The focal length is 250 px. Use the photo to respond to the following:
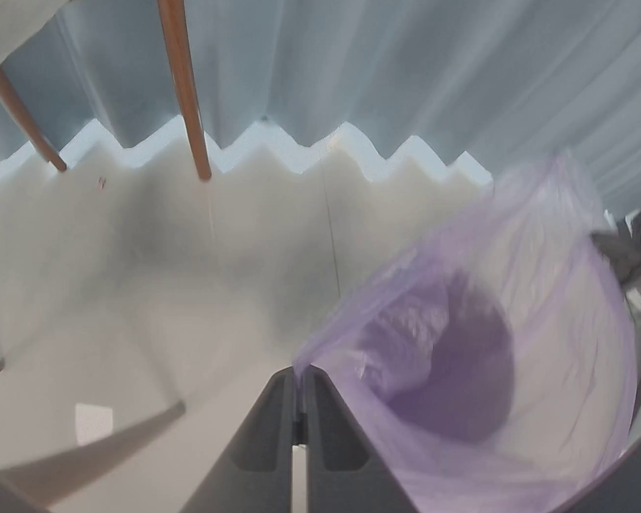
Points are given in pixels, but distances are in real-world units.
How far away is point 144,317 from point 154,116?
0.405 meters

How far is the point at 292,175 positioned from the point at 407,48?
1.167ft

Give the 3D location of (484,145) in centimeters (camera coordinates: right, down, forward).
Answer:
(49.4, -31.8, 64.5)

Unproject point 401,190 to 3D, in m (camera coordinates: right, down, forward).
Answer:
(0.208, -0.165, 0.620)

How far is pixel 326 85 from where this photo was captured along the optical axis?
0.382m

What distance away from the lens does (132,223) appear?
1.366 feet

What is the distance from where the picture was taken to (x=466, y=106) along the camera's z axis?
511 millimetres

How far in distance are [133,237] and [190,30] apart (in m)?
0.383

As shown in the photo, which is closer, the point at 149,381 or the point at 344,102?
the point at 149,381

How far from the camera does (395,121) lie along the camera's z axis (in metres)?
0.505

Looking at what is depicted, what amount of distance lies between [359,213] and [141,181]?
49.1cm

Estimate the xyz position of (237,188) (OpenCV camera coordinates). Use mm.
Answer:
(-175, -145, 504)

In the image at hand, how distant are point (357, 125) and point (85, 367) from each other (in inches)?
30.26

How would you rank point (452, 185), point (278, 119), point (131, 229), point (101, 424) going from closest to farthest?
1. point (101, 424)
2. point (131, 229)
3. point (278, 119)
4. point (452, 185)

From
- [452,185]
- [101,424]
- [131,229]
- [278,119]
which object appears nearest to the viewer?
[101,424]

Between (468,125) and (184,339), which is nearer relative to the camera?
(184,339)

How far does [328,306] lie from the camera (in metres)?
0.465

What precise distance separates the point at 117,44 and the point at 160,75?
0.103 metres

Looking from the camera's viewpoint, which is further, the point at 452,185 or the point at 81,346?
the point at 452,185

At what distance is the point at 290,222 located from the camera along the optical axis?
0.508 metres

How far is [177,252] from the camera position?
423 millimetres

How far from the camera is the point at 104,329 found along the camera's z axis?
1.102 ft

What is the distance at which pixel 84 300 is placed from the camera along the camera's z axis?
1.112 feet
